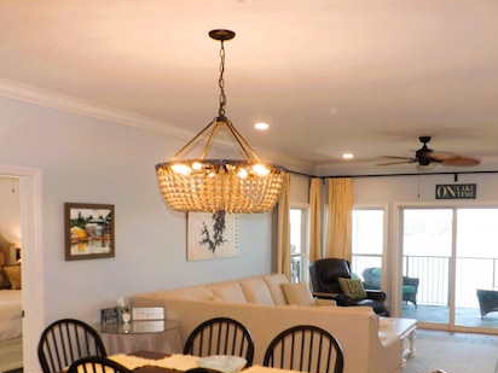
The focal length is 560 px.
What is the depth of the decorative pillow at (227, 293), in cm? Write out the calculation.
Edges: (212, 292), (243, 292)
True size ≈ 32.6 cm
Size in pixels = 243 - 212 = 31 px
Distance from the camera = focal length * true size / size in pixels = 560 * 32.6 / 31 = 588.9 cm
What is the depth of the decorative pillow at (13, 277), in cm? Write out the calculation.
Edges: (12, 264), (12, 289)
True size ≈ 31.5 cm
Size in pixels = 289 - 264 = 25 px
Distance from the camera = focal length * true size / size in pixels = 560 * 31.5 / 25 = 705.6 cm
